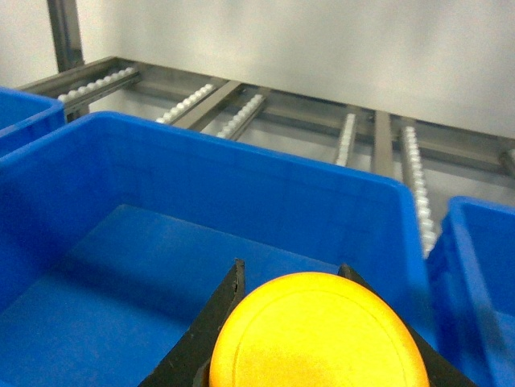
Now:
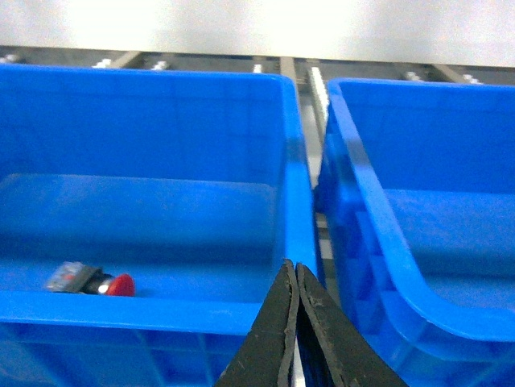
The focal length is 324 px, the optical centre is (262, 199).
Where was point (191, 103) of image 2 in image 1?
[301, 187]
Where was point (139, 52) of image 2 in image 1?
[240, 83]
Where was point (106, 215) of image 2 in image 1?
[197, 269]
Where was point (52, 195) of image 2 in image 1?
[152, 235]
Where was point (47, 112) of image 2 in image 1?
[167, 164]
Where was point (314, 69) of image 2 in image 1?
[408, 129]
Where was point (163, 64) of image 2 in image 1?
[260, 97]
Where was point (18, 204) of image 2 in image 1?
[122, 238]
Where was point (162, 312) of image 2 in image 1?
out of view
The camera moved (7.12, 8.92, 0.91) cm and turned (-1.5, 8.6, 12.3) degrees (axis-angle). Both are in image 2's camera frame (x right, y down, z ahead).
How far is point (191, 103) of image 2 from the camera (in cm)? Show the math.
Match in image 1: (301, 187)
Lens distortion: small
Without the rotation = (301, 187) rotated by (1.5, -8.6, -12.3) degrees = (248, 176)
Disparity in y = 176 − 103 = 73 px
Pixels from centre = 176 − 199 = -23 px
Depth = (focal length × move down − pixels from centre × move ahead) ÷ disparity = (324 × 8.92 − (-23) × 0.91) ÷ 73 = (2890.08 − (-20.93)) ÷ 73 = 2911.01 ÷ 73 = 39.9 cm
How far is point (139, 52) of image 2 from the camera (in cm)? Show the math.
Match in image 1: (240, 83)
Lens distortion: small
Without the rotation = (240, 83) rotated by (1.5, -8.6, -12.3) degrees = (164, 83)
Disparity in y = 83 − 52 = 31 px
Pixels from centre = 83 − 199 = -116 px
Depth = (focal length × move down − pixels from centre × move ahead) ÷ disparity = (324 × 8.92 − (-116) × 0.91) ÷ 31 = (2890.08 − (-105.56)) ÷ 31 = 2995.64 ÷ 31 = 96.6 cm
